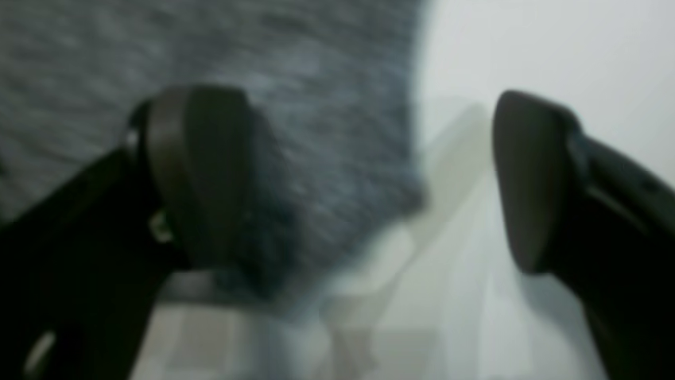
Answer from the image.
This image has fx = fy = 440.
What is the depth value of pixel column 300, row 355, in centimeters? Around 14.7 centimeters.
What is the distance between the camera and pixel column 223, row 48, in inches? Around 4.9 inches.
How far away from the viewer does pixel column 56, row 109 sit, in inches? Around 4.4 inches.
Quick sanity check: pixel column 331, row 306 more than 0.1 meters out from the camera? Yes.
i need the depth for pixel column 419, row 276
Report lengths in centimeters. Around 13.8 centimeters.
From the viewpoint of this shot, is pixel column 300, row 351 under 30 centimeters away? Yes.
